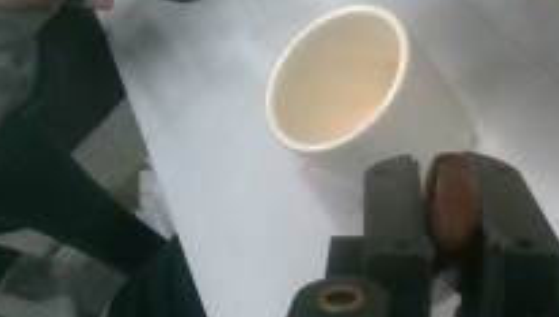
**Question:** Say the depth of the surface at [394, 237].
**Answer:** about 81 mm

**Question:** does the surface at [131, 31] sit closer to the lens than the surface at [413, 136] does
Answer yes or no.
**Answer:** no

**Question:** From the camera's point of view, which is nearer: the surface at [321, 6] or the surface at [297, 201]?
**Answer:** the surface at [297, 201]

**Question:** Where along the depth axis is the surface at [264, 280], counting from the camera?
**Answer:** about 292 mm

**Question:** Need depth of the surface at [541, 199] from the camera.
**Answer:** about 217 mm

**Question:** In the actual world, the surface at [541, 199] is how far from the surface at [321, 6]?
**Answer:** about 191 mm

